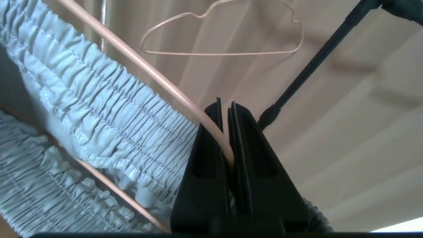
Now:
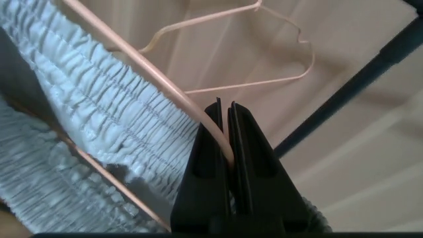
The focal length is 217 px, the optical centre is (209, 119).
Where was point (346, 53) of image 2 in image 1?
[328, 29]
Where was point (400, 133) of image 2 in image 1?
[376, 100]
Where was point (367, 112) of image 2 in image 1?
[348, 81]
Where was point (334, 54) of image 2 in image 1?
[320, 30]
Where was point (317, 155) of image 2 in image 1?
[310, 124]
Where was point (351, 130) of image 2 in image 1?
[337, 98]
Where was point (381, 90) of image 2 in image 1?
[357, 60]
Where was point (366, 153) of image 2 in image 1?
[350, 119]
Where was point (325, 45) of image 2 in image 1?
[312, 23]
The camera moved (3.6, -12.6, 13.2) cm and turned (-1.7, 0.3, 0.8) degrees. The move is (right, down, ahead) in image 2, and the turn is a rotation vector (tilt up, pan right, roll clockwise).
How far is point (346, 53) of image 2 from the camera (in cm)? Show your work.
Same point in image 1: (328, 29)
Lens distortion: small
Without the rotation = (328, 29) rotated by (1.7, -0.3, -0.8) degrees = (327, 20)
Disparity in y = 20 - 53 = -33 px
Pixels from centre = 20 - 119 = -99 px
Depth = (focal length * move down - pixels from centre * move ahead) / disparity = (217 * (-12.6) - (-99) * 13.2) / (-33) = (-2734.2 - (-1306.8)) / (-33) = -1427.4 / (-33) = 43.3 cm
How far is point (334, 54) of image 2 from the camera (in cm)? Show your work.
Same point in image 1: (320, 30)
Lens distortion: small
Without the rotation = (320, 30) rotated by (1.7, -0.3, -0.8) degrees = (319, 21)
Disparity in y = 21 - 54 = -33 px
Pixels from centre = 21 - 119 = -98 px
Depth = (focal length * move down - pixels from centre * move ahead) / disparity = (217 * (-12.6) - (-98) * 13.2) / (-33) = (-2734.2 - (-1293.6)) / (-33) = -1440.6 / (-33) = 43.7 cm
